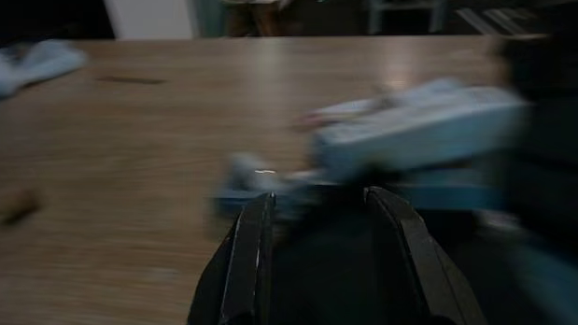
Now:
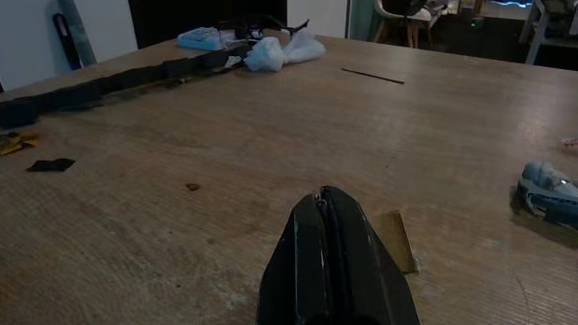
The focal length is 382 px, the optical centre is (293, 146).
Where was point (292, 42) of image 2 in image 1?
[32, 57]
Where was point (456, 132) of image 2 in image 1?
[192, 131]
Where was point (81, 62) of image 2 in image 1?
out of view
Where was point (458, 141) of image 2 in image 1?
[188, 143]
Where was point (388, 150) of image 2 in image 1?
[98, 174]
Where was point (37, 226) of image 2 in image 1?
out of view
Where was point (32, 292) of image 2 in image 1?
out of view
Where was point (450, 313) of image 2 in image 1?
out of view
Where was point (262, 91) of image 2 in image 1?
out of view
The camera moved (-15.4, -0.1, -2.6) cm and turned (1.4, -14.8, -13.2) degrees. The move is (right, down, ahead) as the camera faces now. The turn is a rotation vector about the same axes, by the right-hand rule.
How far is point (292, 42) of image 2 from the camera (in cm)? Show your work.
Same point in image 1: (32, 57)
Lens distortion: small
Without the rotation = (32, 57) rotated by (-1.4, 14.8, 13.2) degrees = (179, 37)
Disparity in x = 179 − 292 = -113 px
Pixels from centre = 179 − 293 = -114 px
Depth = (focal length × move right − pixels from centre × move ahead) / disparity = (382 × (-15.4) − (-114) × (-2.6)) / (-113) = (-5882.8 − 296.4) / (-113) = -6179.2 / (-113) = 54.7 cm
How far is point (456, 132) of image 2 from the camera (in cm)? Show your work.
Same point in image 1: (192, 131)
Lens distortion: small
Without the rotation = (192, 131) rotated by (-1.4, 14.8, 13.2) degrees = (297, 130)
Disparity in x = 297 − 456 = -159 px
Pixels from centre = 297 − 293 = 4 px
Depth = (focal length × move right − pixels from centre × move ahead) / disparity = (382 × (-15.4) − 4 × (-2.6)) / (-159) = (-5882.8 − (-10.4)) / (-159) = -5872.4 / (-159) = 36.9 cm
